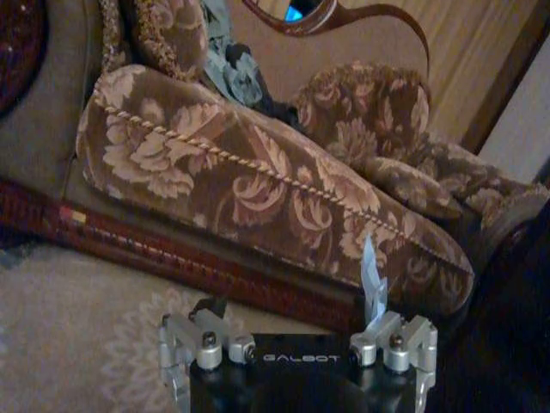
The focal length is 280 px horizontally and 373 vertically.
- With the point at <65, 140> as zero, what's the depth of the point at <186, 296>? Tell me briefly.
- I'd say 27.9 centimeters.
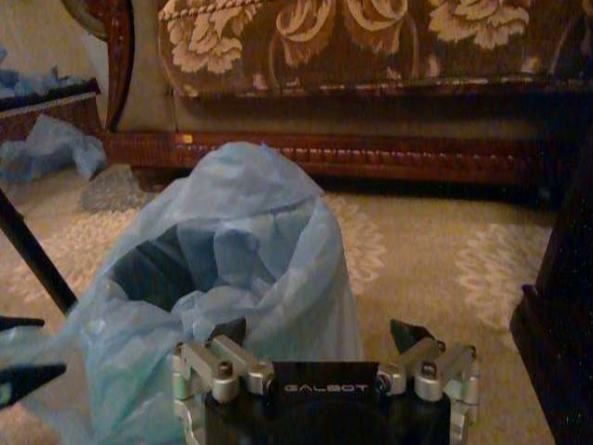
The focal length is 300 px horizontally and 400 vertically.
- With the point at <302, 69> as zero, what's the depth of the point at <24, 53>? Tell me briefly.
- I'd say 118.2 centimeters.
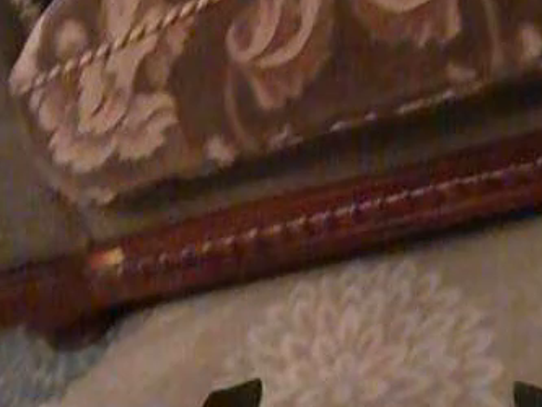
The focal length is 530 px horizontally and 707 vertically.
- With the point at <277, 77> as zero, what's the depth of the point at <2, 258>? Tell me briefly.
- I'd say 31.9 centimeters.
